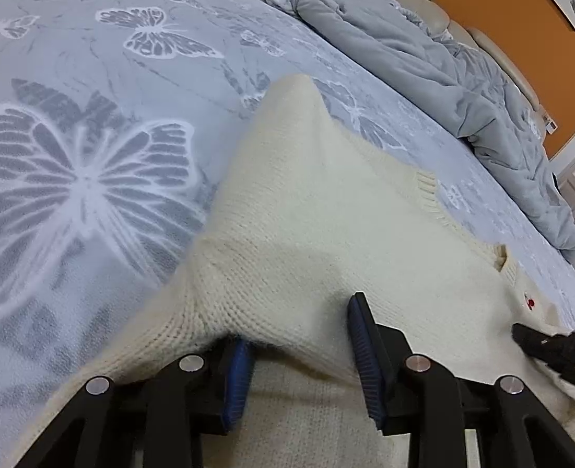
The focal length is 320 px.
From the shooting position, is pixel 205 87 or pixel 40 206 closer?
pixel 40 206

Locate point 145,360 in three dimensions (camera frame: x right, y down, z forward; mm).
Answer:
(-40, 36, 80)

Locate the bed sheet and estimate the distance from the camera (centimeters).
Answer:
(68, 116), 12.2 centimeters

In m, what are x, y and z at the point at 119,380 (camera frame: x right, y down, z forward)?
(-0.046, 0.040, 0.073)

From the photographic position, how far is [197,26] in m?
0.285

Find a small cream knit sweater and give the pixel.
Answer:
(303, 216)

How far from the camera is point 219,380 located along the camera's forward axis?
7.3 centimetres

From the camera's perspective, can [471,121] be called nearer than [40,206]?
No

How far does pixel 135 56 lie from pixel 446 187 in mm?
382

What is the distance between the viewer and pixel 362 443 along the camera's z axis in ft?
0.337

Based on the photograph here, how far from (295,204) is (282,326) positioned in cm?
6.0

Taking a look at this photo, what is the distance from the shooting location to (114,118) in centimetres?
14.0

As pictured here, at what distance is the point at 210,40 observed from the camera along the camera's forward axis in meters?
0.275

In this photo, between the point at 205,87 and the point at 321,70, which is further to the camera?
the point at 321,70

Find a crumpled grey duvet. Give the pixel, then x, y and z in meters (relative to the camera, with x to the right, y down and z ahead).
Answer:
(434, 54), at (0.536, -0.660, 0.963)

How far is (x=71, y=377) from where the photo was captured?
0.226 ft

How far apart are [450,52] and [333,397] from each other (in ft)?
4.716

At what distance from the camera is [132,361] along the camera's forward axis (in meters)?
0.078

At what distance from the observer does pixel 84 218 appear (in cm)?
10.1
